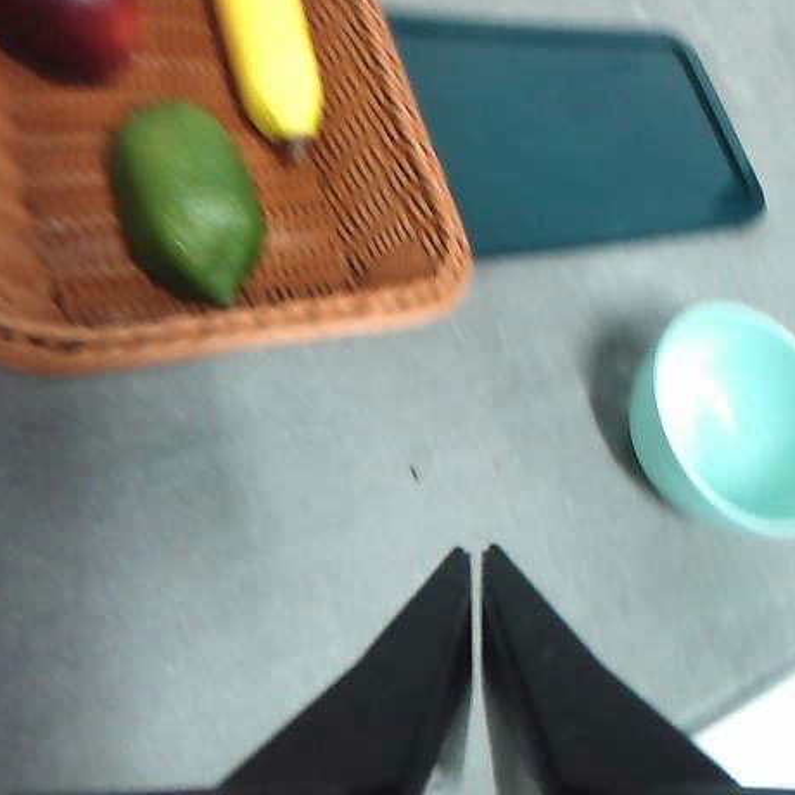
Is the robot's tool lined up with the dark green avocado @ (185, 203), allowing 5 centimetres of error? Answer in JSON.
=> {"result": false}
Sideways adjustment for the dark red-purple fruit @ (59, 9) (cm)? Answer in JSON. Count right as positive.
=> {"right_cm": -16.7}
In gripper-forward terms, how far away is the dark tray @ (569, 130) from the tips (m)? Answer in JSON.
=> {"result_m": 0.417}
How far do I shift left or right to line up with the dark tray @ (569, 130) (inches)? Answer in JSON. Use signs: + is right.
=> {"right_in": 2.2}
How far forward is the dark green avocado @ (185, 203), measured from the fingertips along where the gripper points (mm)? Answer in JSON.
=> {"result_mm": 201}
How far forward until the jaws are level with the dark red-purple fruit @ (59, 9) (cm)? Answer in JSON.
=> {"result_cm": 24.0}
